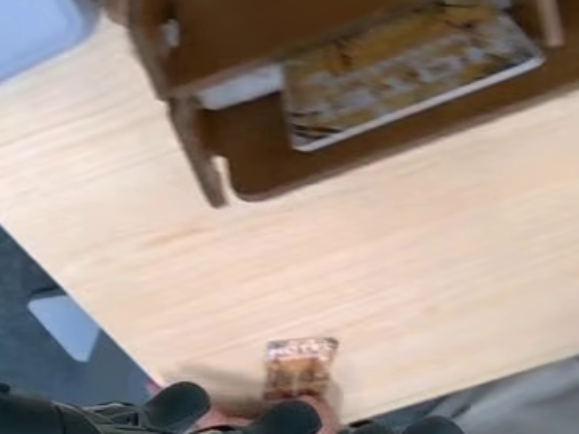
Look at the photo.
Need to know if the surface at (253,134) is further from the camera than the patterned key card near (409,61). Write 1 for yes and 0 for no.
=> 1
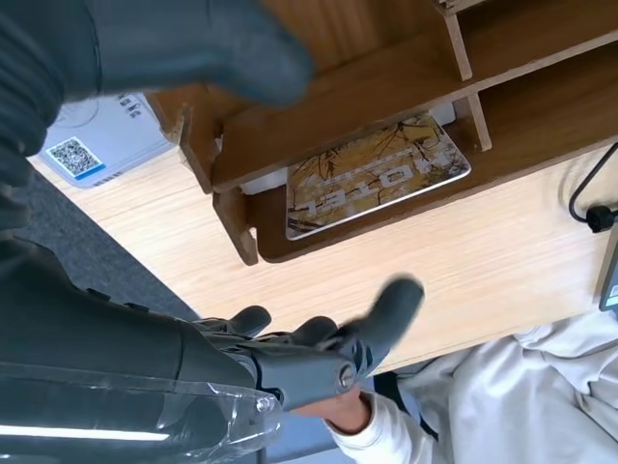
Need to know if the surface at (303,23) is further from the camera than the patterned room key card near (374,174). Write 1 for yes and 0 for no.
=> 1
